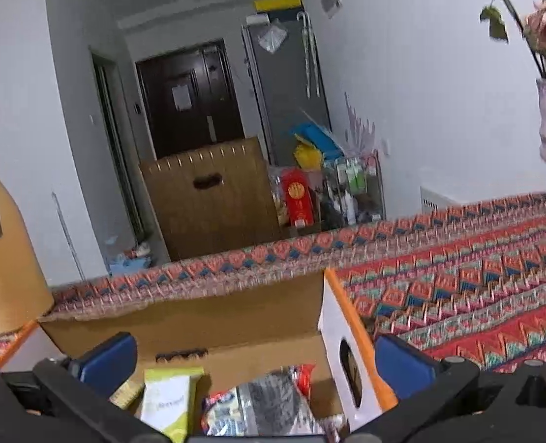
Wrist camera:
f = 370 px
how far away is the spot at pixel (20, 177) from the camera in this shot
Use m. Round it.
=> The spot at pixel (20, 177) sits about 2.43 m away.
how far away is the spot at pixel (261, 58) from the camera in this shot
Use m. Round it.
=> The spot at pixel (261, 58) sits about 2.81 m away.
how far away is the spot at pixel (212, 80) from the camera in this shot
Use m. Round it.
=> The spot at pixel (212, 80) sits about 4.51 m away.
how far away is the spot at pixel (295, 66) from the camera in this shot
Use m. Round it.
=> The spot at pixel (295, 66) sits about 2.85 m away.
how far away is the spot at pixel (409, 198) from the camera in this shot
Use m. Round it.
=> The spot at pixel (409, 198) sits about 1.67 m away.
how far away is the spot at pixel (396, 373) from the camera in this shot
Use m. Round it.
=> The spot at pixel (396, 373) sits about 0.11 m away.
